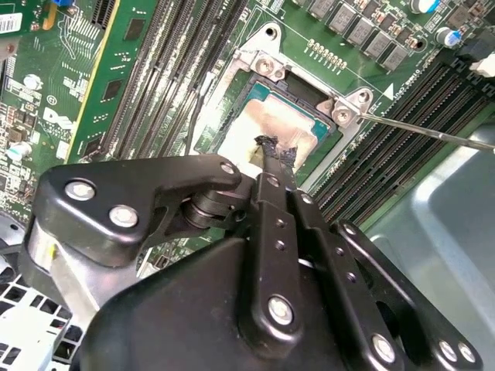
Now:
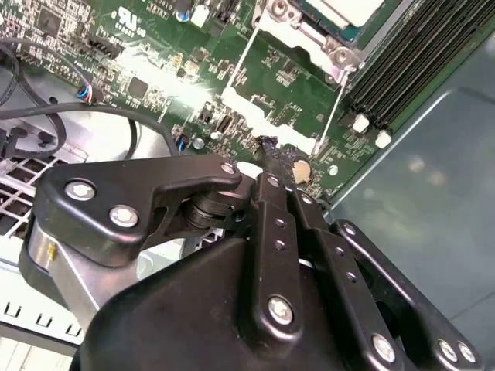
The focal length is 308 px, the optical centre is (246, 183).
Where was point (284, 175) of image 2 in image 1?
on the gripper
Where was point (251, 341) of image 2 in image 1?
on the gripper
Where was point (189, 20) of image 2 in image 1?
hidden
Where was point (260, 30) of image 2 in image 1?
hidden
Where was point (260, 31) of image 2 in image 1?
hidden
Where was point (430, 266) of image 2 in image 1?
out of view
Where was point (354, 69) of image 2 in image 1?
hidden
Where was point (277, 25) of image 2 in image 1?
hidden
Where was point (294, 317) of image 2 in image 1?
on the gripper
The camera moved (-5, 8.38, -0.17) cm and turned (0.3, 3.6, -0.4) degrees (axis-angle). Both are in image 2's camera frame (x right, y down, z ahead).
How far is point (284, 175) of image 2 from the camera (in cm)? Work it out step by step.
Same point in image 1: it moves with the camera, so can't triangulate
Depth ~ 14.3 cm
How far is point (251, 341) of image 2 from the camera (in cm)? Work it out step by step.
Same point in image 1: it moves with the camera, so can't triangulate
Depth ~ 5.9 cm
